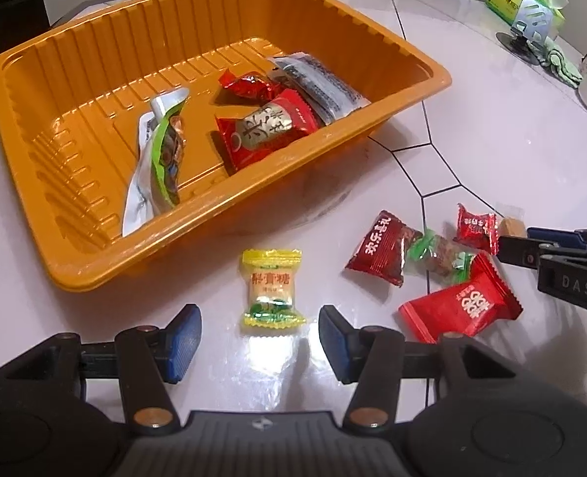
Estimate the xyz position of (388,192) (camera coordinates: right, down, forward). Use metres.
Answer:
(0.068, -0.032, 0.254)

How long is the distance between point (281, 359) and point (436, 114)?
26.1cm

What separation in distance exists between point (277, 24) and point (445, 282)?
269 millimetres

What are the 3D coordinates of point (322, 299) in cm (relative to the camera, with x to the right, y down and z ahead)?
(1.7, 3.4, 20.6)

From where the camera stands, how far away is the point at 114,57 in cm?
24.2

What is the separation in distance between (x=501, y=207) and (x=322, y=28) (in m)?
0.21

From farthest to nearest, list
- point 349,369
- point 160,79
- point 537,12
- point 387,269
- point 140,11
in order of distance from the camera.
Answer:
point 537,12, point 160,79, point 140,11, point 387,269, point 349,369

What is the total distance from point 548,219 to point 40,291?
1.291ft

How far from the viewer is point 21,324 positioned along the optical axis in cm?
16.4

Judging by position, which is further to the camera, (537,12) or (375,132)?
(537,12)

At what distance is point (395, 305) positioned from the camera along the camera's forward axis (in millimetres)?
211

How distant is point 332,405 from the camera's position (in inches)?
6.97

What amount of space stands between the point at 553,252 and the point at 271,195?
17.8cm

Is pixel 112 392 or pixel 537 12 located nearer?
pixel 112 392

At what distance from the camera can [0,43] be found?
4.549 feet

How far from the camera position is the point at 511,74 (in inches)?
16.00

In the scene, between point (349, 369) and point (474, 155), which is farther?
point (474, 155)

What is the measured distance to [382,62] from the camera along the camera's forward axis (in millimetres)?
258

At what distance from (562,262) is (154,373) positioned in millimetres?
185

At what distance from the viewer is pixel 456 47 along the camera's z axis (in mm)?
406

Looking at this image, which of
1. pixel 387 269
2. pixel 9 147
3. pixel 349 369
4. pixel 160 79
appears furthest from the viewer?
pixel 160 79

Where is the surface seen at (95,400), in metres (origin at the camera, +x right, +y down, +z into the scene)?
(-0.098, 0.084, 0.153)

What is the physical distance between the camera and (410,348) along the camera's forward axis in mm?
98
